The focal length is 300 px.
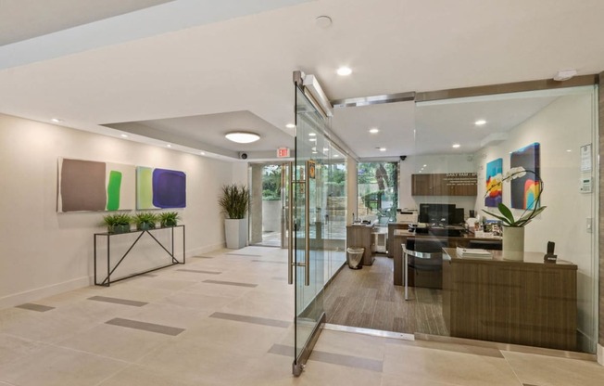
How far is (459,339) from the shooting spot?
295 centimetres

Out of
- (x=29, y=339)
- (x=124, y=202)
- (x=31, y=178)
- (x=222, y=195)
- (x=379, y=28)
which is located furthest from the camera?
(x=222, y=195)

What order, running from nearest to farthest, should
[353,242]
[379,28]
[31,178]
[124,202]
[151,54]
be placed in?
[379,28] < [151,54] < [31,178] < [124,202] < [353,242]

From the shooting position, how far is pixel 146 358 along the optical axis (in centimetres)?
265

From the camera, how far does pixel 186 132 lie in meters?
5.82

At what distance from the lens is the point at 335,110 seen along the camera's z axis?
3.88m

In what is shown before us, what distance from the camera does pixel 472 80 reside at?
273 centimetres

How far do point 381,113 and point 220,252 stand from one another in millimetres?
5573

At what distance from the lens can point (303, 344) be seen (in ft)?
8.61

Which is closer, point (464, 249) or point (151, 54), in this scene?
point (151, 54)

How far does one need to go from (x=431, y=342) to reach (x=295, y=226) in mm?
1842

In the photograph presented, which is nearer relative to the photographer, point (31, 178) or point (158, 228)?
point (31, 178)

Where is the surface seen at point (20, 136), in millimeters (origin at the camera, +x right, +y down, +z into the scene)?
(-3835, -765, 4051)

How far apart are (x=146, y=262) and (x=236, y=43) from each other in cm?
526

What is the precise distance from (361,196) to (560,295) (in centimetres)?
617

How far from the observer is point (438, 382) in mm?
2312

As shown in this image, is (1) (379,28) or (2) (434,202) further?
(2) (434,202)

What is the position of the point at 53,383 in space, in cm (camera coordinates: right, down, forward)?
(-193, 148, 230)

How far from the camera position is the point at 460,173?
3766mm

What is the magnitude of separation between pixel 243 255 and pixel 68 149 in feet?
13.6

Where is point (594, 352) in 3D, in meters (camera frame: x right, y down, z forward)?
(2.63, 1.43, 2.67)

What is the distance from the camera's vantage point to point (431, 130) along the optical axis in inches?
145

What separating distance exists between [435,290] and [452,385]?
6.03 feet
